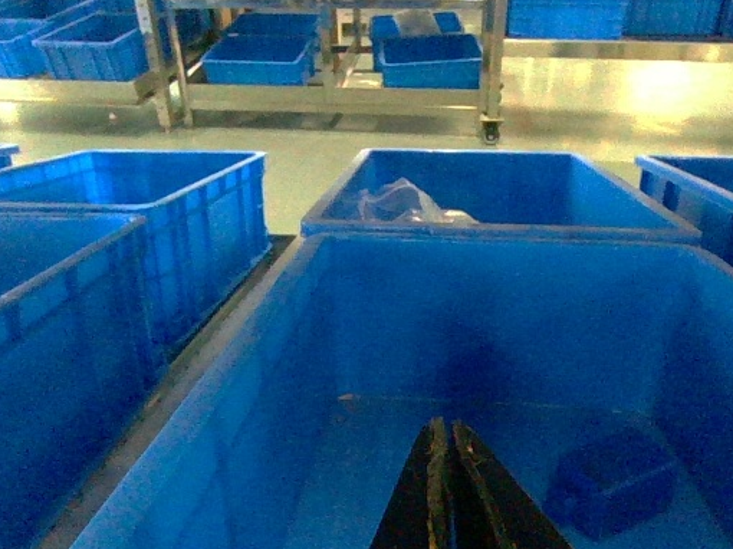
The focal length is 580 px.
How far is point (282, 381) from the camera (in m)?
0.36
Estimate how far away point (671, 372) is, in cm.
47.5
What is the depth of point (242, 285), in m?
0.85
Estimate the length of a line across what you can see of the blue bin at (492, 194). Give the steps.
Actual size ≈ 34.0 cm
Opposite edges: (328, 192), (645, 197)
Size in the image = √((645 − 328)² + (197 − 192)²) = 317 px
